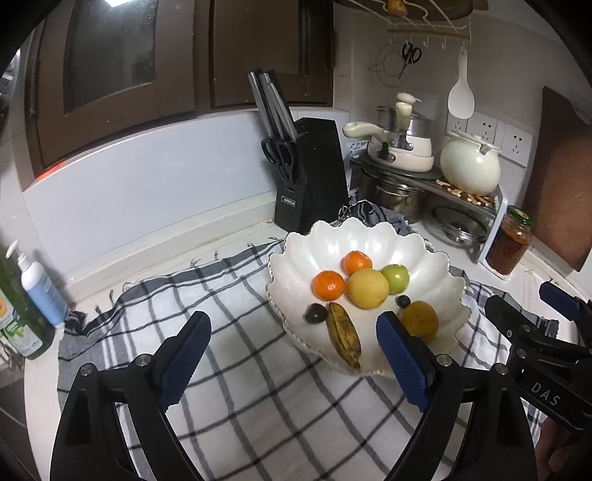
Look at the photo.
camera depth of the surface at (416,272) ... 0.345 m
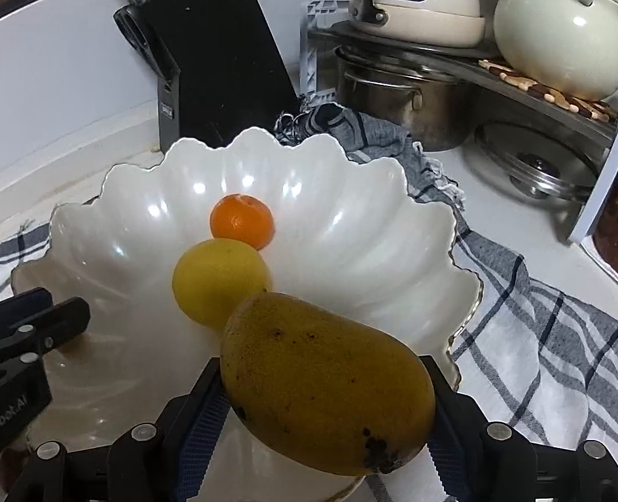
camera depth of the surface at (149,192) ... 0.272 m
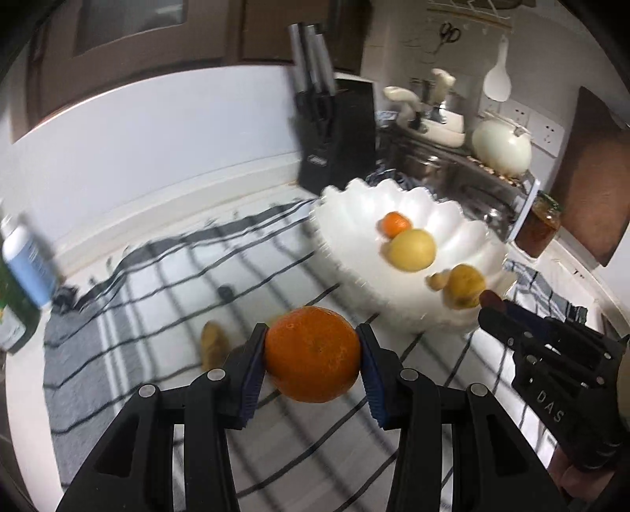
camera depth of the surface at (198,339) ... 0.221 m
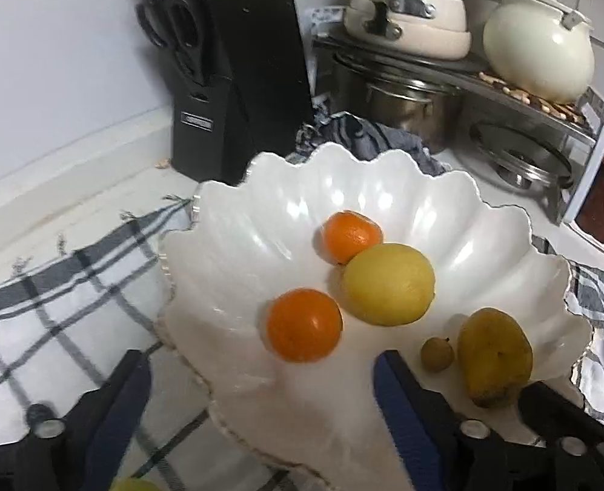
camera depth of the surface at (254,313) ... 0.251 m
